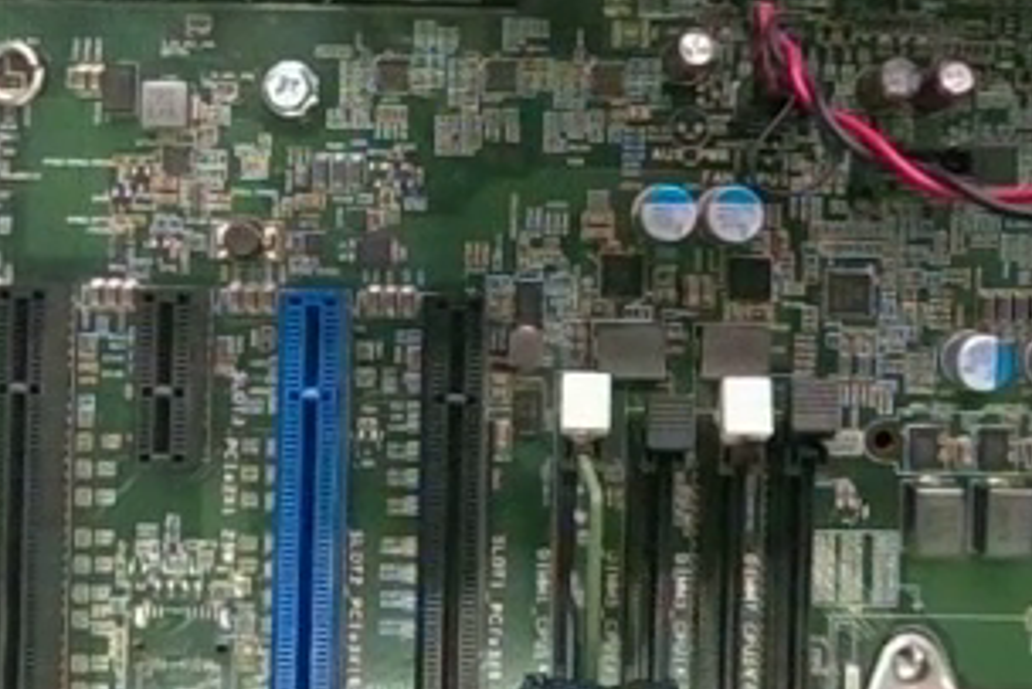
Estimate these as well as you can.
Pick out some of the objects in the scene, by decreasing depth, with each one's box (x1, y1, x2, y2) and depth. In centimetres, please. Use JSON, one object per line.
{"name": "cylindrical capacitor", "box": [937, 329, 1012, 394], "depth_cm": 19.4}
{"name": "cylindrical capacitor", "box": [631, 183, 699, 244], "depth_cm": 19.4}
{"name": "cylindrical capacitor", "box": [699, 183, 767, 248], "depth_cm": 19.2}

